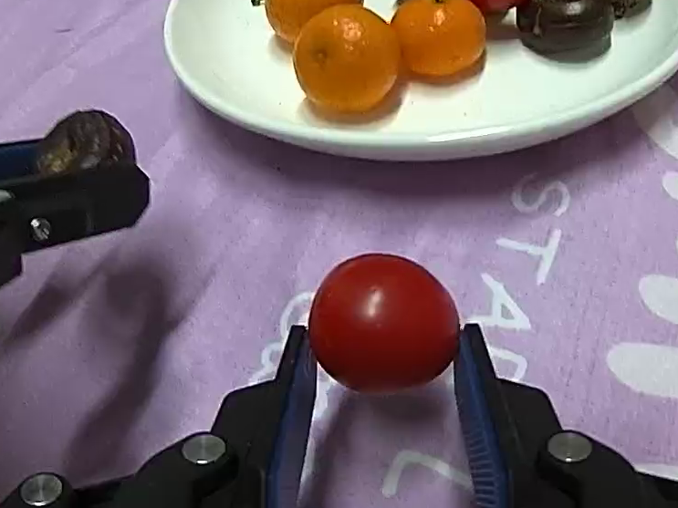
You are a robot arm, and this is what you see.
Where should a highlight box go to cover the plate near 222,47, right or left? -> left
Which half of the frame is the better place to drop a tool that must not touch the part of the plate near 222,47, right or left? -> right
